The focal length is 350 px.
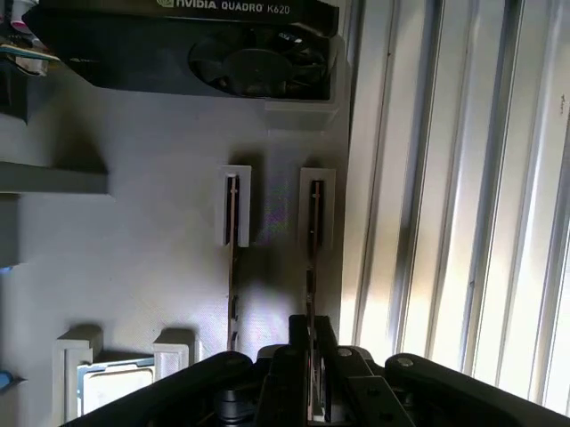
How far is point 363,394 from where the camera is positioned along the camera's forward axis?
0.292 ft

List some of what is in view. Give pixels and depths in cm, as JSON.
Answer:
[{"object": "processor chip", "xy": [111, 387], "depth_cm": 16.9}, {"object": "graphics card", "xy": [223, 49], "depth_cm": 11.0}, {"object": "ram", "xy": [312, 258], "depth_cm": 16.1}, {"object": "grey holder", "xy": [170, 359], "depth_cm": 16.7}]

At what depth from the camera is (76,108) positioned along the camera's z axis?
166 mm

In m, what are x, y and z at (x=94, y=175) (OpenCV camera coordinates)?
(-0.088, -0.019, 0.161)

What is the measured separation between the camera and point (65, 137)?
0.167 m

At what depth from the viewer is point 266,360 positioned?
116 millimetres

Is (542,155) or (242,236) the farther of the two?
(542,155)

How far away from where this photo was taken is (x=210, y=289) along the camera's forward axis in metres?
0.174

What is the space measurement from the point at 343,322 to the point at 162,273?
0.094 m

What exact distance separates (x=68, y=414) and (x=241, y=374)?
12.2 centimetres

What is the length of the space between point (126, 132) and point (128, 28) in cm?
7.5

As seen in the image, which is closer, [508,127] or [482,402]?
[482,402]

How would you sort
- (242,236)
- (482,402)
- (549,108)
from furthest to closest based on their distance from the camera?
1. (549,108)
2. (242,236)
3. (482,402)

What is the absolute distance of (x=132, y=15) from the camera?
95 mm

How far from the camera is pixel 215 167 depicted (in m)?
0.170

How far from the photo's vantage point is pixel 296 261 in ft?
0.571

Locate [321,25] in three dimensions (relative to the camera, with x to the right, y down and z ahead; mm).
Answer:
(10, -55, 99)

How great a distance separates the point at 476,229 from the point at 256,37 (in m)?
0.143
